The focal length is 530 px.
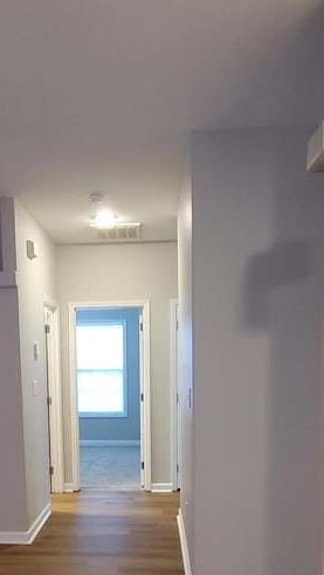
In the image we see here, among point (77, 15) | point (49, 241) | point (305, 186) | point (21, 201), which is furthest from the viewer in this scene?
point (49, 241)

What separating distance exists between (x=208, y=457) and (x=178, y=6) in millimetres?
1957

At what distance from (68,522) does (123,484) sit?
1.46 m

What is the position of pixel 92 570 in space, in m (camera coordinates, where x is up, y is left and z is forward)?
(-1.87, 0.44, 3.17)

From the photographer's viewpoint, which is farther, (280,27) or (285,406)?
(285,406)

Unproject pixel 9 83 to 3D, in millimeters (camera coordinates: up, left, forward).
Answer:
(822, 659, 2492)

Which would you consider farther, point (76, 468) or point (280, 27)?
point (76, 468)

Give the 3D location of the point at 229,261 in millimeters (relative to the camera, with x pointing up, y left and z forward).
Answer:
(100, -340, 2955)

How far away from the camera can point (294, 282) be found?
2.94 meters

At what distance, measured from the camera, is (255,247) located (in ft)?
9.73

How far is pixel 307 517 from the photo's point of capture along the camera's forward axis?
276cm

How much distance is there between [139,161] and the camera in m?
3.47

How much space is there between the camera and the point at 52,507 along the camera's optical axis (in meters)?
4.64

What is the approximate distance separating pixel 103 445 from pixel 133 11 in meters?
7.01

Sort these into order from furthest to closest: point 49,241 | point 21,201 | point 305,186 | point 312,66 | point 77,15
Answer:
1. point 49,241
2. point 21,201
3. point 305,186
4. point 312,66
5. point 77,15

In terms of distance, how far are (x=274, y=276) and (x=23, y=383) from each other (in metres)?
2.02

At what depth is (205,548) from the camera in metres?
2.74

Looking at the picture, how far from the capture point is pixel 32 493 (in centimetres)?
394

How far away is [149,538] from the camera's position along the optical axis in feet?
12.5

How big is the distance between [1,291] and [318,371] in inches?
90.1

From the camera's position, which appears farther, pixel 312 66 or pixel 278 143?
pixel 278 143

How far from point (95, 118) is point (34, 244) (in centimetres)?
185

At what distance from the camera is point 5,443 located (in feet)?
12.4
